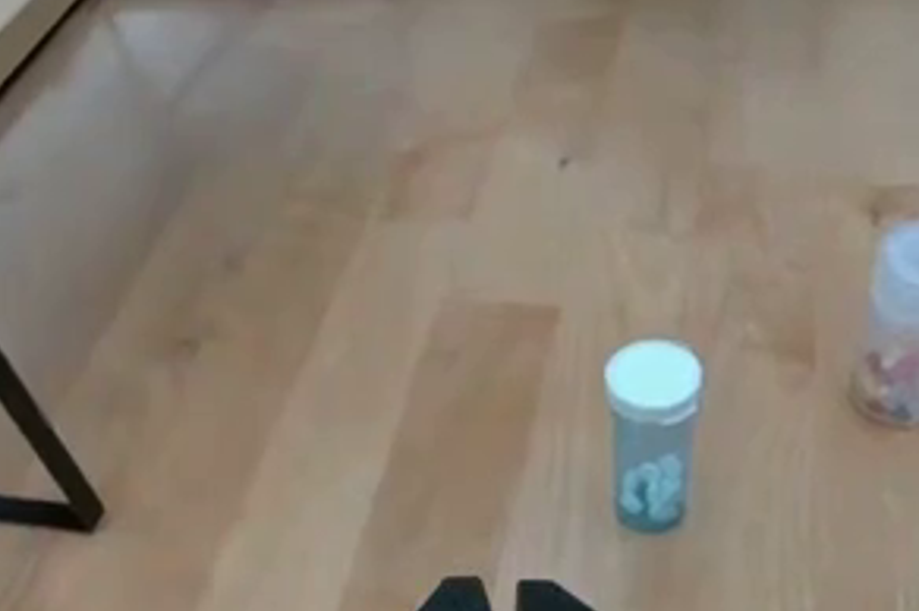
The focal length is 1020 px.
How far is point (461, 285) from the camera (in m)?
0.41
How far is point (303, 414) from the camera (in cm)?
38.1
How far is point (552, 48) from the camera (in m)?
0.51
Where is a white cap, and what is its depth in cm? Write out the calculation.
Pixel: (653, 366)
Opposite edges: (605, 382), (700, 382)
Span in pixels = 700 - 605 = 95 px
Actual span: about 2.5 cm
Depth = focal length * actual span / span in pixels = 1020 * 2.5 / 95 = 26.8 cm
